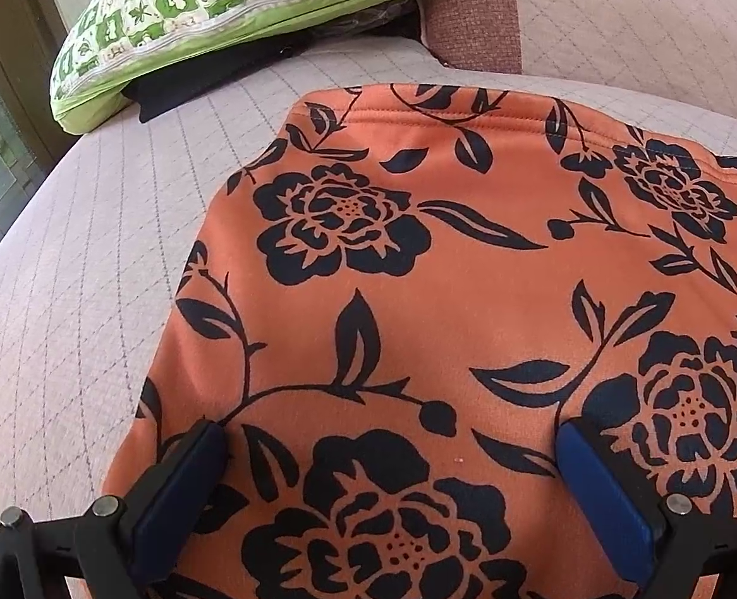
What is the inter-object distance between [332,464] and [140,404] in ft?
0.224

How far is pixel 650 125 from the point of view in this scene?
22.8 cm

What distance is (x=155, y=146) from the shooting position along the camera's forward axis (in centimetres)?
31.6

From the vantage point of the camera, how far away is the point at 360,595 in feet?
0.260

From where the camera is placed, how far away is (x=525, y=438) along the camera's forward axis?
0.320 feet

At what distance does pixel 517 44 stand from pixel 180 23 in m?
0.335

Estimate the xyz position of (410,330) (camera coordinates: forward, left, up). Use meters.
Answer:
(0.122, -0.013, -0.010)

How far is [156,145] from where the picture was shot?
317mm

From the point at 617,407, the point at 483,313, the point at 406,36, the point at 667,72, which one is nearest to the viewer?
the point at 617,407

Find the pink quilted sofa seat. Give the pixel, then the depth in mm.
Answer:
(92, 230), 258 mm

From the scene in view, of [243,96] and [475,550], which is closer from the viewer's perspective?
[475,550]

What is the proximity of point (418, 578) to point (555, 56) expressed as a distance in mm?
437

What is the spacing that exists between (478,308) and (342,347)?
0.046 m

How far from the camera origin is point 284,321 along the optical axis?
12.7cm

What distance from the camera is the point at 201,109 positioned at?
0.333 metres

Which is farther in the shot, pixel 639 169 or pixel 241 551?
pixel 639 169

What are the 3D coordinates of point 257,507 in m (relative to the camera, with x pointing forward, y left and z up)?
(0.098, 0.033, -0.060)

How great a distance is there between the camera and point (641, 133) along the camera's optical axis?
0.165 meters
